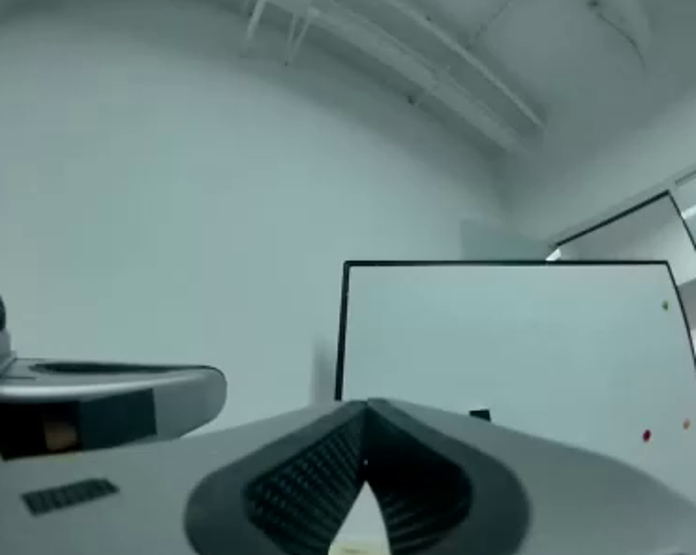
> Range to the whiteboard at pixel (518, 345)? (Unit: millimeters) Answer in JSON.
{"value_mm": 688}
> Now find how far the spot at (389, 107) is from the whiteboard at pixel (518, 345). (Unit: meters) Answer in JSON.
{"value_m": 1.906}
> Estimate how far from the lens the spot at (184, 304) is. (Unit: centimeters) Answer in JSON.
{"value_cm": 86.8}
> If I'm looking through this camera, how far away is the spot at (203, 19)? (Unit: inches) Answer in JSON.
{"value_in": 47.1}
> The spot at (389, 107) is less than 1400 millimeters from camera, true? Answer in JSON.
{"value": false}
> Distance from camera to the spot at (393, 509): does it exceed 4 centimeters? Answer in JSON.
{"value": true}
